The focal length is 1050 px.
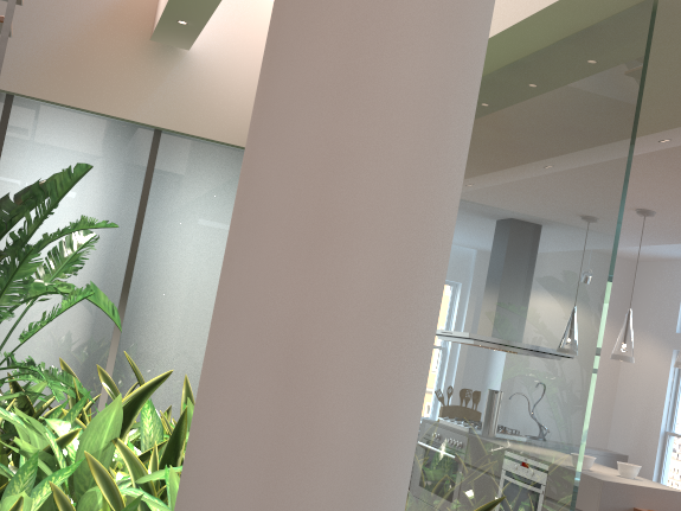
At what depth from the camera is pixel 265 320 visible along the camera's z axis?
4.64 ft

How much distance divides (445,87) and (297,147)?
22 centimetres

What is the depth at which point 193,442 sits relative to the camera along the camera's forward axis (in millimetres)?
1475

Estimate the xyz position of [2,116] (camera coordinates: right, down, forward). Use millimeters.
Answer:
(-1708, -703, 5462)

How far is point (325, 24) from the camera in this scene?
144cm

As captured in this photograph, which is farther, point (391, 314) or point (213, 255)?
point (213, 255)

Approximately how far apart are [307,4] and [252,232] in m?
0.33

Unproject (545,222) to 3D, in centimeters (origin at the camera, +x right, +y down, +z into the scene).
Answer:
(54, -9, 275)

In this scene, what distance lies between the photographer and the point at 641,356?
1044 centimetres

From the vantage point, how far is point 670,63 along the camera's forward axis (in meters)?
2.90

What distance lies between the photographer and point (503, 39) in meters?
2.99

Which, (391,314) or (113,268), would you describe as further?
(113,268)

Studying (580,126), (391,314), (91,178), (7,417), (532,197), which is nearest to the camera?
(391,314)

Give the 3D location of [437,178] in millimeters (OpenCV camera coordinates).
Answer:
(136, -107, 1460)

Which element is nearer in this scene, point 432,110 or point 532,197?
point 432,110

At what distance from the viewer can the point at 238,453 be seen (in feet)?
4.59

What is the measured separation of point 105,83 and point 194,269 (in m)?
1.07

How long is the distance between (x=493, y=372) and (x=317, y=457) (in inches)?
61.2

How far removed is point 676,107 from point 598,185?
3.20 feet

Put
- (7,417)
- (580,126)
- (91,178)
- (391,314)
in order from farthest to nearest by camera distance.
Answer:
(91,178)
(7,417)
(580,126)
(391,314)

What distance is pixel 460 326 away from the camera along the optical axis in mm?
3161

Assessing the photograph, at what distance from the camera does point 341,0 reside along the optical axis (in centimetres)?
144

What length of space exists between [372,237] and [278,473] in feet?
1.10
